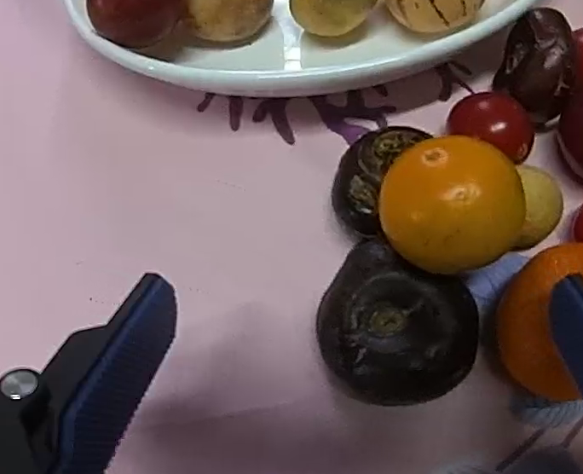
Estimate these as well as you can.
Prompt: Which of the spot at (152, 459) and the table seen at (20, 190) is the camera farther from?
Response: the table seen at (20, 190)

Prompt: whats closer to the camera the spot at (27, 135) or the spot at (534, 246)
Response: the spot at (534, 246)

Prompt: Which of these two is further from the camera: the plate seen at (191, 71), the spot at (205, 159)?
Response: the spot at (205, 159)

